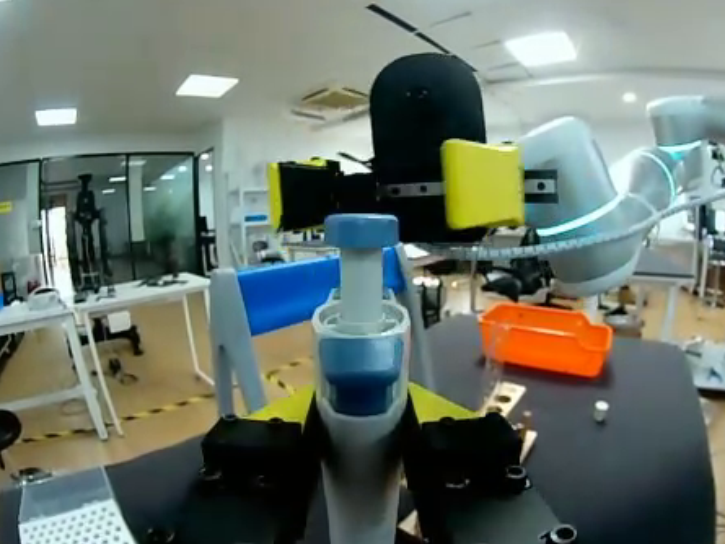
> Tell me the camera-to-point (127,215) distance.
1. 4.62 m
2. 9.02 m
1.
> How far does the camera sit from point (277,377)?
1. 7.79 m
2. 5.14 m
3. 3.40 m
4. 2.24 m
4.
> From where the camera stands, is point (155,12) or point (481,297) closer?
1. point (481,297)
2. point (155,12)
2.
